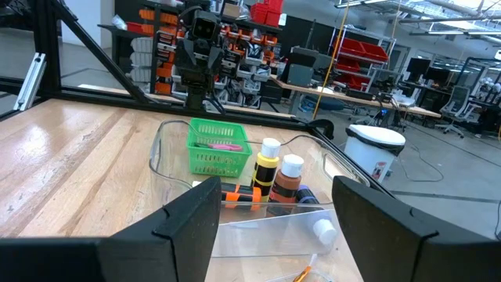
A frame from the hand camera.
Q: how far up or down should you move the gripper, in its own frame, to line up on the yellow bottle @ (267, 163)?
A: It's 4.2 inches down.
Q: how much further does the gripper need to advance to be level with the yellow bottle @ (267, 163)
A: Close to 9.6 inches.
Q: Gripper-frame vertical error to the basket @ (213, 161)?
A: It's 5.1 inches down in the gripper's frame.
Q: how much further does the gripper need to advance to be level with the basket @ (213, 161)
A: Close to 11.9 inches.
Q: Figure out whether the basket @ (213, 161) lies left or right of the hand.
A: The basket @ (213, 161)? left.
